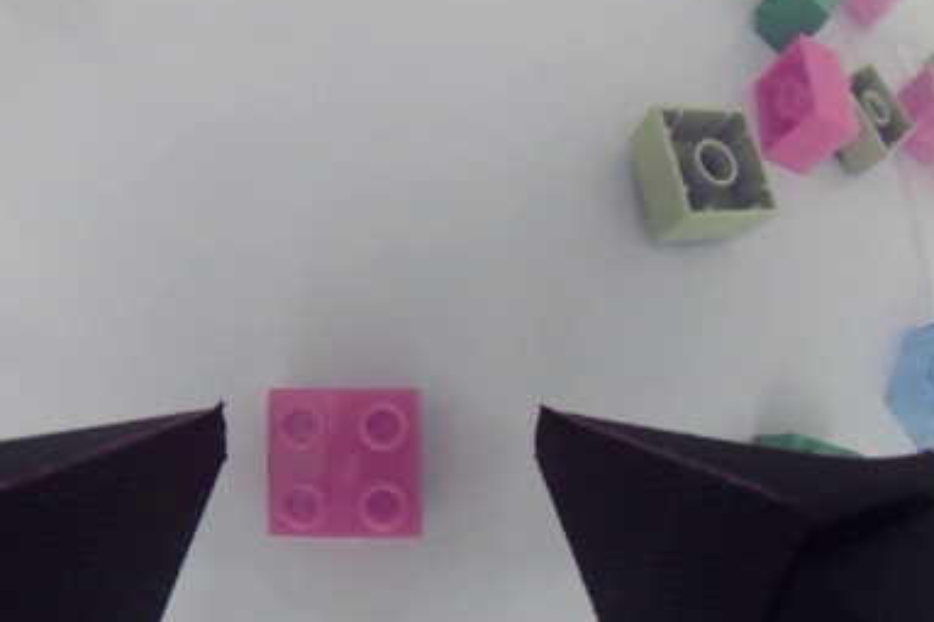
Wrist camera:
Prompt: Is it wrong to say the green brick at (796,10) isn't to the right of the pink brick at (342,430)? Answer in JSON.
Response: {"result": "yes"}

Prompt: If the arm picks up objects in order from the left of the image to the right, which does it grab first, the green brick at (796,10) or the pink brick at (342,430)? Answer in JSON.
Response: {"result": "the pink brick"}

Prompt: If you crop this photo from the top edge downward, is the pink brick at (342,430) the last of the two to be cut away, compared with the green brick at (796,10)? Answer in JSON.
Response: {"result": "yes"}

